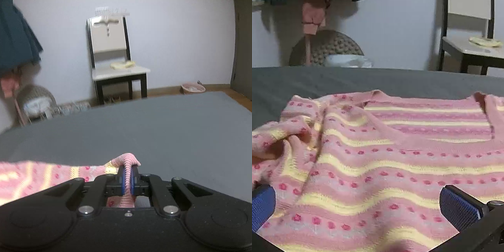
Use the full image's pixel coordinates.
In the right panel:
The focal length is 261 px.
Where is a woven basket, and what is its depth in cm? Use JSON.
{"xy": [329, 51], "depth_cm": 158.7}
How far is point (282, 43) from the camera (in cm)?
154.5
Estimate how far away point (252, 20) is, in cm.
111.1
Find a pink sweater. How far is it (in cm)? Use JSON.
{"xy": [426, 162], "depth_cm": 28.1}
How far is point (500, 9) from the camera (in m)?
1.504
